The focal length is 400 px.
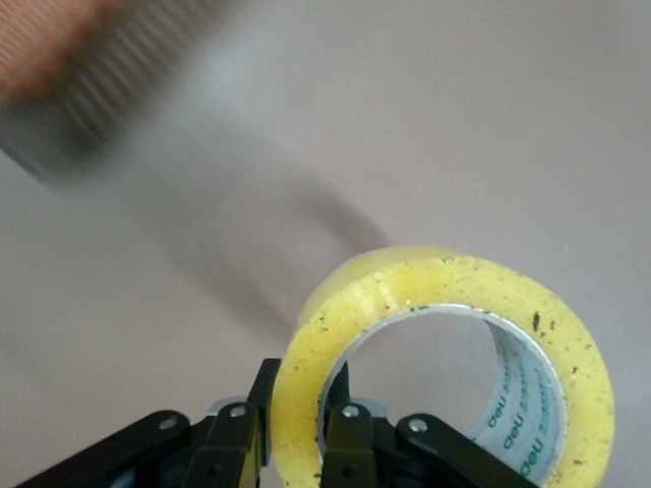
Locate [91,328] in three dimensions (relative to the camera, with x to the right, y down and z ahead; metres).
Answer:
(-0.180, 0.061, 0.296)

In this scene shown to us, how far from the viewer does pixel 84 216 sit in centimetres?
29.0

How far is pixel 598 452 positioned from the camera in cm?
12.2

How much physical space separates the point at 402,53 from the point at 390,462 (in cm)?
26.7

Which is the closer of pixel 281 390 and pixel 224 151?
pixel 281 390

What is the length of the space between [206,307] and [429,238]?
0.17 m

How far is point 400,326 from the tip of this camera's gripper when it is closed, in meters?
0.14

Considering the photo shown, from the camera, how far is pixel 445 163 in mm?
286

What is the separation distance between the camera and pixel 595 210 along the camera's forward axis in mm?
286

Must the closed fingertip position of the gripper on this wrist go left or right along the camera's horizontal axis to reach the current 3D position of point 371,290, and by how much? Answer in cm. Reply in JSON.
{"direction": "right", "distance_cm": 2.4}

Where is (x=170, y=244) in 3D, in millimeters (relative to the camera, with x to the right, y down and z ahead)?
(-117, -3, 291)

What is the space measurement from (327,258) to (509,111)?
17.0cm

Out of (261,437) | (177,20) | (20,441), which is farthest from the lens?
(20,441)

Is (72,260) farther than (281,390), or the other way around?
(72,260)

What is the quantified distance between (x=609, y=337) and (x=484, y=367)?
9.6 cm

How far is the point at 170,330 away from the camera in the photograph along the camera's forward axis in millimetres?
295

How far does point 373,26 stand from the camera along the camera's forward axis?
28.1 cm

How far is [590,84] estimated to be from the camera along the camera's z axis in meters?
0.28

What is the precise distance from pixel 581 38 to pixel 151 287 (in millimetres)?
362

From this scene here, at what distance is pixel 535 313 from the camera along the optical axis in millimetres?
121

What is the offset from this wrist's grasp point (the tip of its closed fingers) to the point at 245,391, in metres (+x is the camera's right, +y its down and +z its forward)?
(-0.052, 0.046, 0.132)

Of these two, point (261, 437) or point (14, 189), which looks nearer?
point (261, 437)

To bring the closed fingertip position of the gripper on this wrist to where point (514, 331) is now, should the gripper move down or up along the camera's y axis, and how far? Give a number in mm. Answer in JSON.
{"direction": "up", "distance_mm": 36}

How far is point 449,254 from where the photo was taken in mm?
127

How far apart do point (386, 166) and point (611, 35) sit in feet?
0.61

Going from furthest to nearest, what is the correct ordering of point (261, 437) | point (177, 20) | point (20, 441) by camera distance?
point (20, 441), point (177, 20), point (261, 437)

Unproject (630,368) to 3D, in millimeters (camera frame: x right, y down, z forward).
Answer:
(225, 90, 292)
